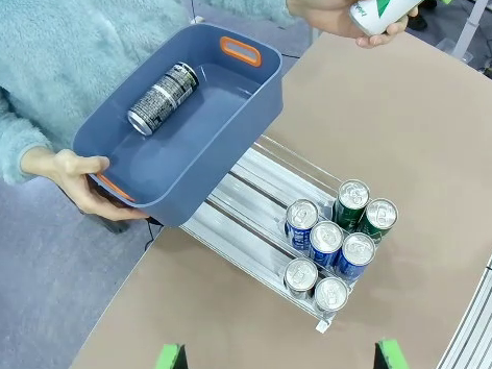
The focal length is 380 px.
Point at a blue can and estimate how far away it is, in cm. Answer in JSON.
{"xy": [325, 235], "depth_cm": 56.8}
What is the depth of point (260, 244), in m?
0.71
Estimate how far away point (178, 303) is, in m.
0.69
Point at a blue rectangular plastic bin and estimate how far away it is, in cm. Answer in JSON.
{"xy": [163, 174], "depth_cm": 53.4}
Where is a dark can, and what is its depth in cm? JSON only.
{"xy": [179, 81], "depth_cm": 52.1}
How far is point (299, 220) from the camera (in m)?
0.58
